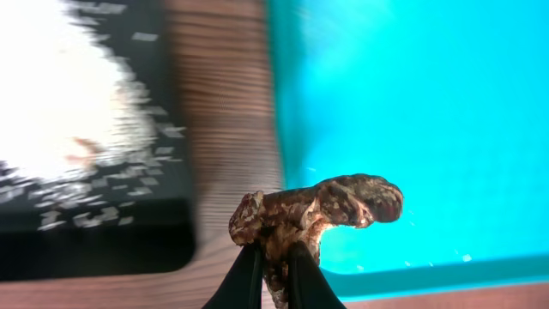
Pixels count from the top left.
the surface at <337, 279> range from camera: 230mm
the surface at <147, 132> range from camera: 178mm
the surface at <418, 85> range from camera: 176mm
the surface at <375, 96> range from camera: 177mm
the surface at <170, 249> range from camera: 190mm
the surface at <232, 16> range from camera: 158mm
